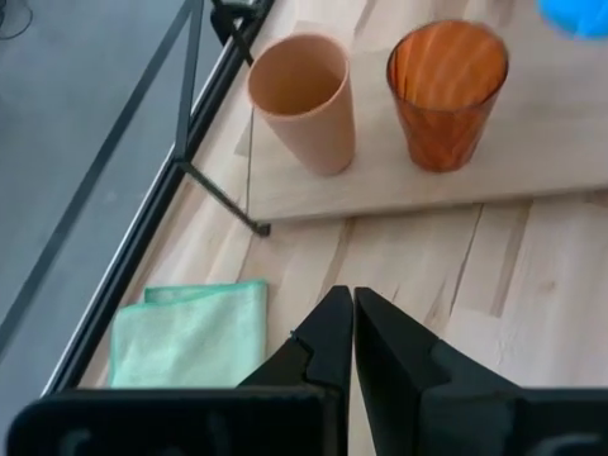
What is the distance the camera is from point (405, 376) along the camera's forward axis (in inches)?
2.42

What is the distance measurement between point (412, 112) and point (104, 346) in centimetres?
42.4

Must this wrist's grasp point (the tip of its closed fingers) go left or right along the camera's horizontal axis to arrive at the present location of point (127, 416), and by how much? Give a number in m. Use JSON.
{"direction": "left", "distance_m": 0.028}

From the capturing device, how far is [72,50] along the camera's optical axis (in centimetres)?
216.0

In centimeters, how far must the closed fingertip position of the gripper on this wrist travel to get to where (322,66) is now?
29.6

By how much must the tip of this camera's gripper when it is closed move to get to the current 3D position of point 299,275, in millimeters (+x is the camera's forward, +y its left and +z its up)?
(339, 17, -32)

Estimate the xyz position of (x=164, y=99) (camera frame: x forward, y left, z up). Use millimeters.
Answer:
(1860, 629, 578)

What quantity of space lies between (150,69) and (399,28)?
1.736 metres

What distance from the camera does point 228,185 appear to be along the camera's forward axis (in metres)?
0.514

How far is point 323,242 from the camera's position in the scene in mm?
453

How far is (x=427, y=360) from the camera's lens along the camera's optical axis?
0.065m

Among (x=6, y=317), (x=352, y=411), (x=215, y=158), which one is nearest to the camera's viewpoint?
(x=352, y=411)

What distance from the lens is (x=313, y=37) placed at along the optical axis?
339 mm

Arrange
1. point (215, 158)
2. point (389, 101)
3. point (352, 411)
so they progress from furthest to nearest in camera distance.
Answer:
point (215, 158) > point (389, 101) > point (352, 411)

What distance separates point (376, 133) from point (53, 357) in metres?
1.611

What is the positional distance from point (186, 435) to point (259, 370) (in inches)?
1.06

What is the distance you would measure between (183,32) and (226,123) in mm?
1717

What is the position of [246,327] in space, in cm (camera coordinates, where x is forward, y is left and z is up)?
(43.1, 6.0, -10.4)

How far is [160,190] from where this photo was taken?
0.529 meters

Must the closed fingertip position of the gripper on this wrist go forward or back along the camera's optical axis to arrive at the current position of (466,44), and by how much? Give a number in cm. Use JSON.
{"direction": "forward", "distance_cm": 21.3}

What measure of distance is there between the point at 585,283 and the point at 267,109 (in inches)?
12.94

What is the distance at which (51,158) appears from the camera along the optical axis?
1921 mm

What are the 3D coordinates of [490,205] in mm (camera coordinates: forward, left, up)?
(416, -192, 23)

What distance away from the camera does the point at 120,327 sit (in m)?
0.469

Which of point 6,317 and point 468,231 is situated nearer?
point 468,231

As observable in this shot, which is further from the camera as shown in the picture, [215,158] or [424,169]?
[215,158]

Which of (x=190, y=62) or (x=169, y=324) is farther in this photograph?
(x=169, y=324)
